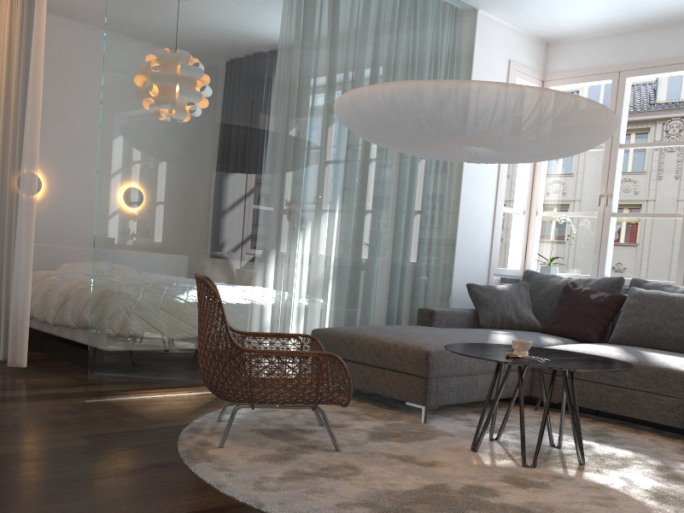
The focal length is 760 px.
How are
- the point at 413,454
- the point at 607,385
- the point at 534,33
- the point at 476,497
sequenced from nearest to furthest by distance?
the point at 476,497 < the point at 413,454 < the point at 607,385 < the point at 534,33

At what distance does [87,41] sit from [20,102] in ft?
9.38

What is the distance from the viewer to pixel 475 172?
19.4ft

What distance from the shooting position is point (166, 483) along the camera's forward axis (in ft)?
8.54

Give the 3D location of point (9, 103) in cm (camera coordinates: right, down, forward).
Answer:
(-206, -94, 488)

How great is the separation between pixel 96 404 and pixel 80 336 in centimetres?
123

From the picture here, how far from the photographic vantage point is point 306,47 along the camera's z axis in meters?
4.74

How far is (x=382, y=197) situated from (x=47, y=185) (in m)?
3.44

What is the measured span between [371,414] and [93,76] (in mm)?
4765

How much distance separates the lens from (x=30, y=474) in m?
2.60

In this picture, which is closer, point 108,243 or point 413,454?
point 413,454

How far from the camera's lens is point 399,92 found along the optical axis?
3456mm

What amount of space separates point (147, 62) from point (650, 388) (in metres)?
3.18

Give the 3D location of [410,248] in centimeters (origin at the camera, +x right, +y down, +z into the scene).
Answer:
(49, -5, 547)

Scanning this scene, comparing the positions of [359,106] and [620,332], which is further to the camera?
[620,332]

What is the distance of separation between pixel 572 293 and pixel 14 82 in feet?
12.5

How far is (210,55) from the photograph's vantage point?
169 inches

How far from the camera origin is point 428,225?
559cm

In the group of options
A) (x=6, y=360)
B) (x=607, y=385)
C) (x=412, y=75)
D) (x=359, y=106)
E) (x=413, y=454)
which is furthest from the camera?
(x=412, y=75)

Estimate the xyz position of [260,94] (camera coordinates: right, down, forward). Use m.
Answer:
(-0.47, -0.94, 4.53)

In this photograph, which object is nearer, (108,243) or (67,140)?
(108,243)

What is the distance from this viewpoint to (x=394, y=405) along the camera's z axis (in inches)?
173

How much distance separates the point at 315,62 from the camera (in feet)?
15.7
